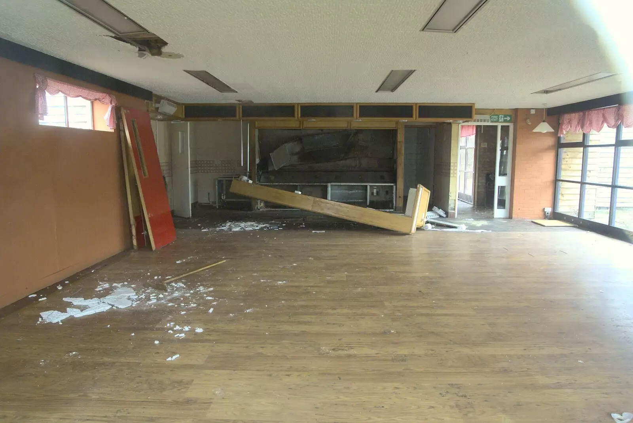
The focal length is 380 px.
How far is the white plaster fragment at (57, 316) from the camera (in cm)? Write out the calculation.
Edges: (40, 316), (70, 316)
True span ≈ 23.9 cm
Span in pixels = 70 - 40 = 30 px
Depth = focal length * true span / span in pixels = 380 * 23.9 / 30 = 302.7 cm
